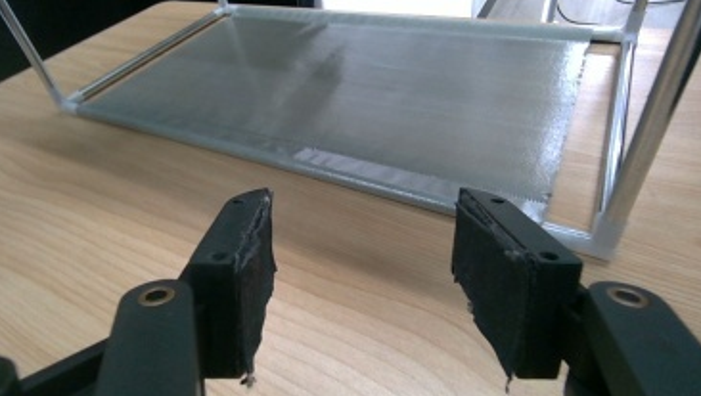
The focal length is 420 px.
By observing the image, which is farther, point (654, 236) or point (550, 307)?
point (654, 236)

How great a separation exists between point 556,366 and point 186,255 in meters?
0.22

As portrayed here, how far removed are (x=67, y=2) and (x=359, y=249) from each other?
4.028 feet

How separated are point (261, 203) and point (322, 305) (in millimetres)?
136

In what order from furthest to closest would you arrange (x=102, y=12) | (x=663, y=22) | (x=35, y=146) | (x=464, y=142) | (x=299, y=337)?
(x=663, y=22) > (x=102, y=12) > (x=35, y=146) > (x=464, y=142) > (x=299, y=337)

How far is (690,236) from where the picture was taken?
22.6 cm

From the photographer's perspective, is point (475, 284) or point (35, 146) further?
point (35, 146)

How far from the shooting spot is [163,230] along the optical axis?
0.884 ft

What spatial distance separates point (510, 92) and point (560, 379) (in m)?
0.23

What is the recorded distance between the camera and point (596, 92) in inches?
12.88

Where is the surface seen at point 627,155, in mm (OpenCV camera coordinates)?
(117, -18, 182)

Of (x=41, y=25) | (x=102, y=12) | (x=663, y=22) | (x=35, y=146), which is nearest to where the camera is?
(x=35, y=146)

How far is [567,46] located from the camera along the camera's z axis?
38.1 cm

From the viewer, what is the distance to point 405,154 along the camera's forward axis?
298 mm

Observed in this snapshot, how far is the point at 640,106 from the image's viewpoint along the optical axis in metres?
0.31

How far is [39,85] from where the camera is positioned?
18.30 inches

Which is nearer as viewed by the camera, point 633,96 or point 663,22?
point 633,96

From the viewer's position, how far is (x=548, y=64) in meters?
0.36

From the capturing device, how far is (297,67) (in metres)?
0.41

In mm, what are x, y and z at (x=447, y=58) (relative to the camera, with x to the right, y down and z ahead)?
(89, -130, 391)

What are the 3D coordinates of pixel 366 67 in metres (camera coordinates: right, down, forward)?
(0.015, -0.123, 0.396)

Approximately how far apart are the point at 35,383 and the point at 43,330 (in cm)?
21.4

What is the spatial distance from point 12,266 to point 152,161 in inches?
4.65
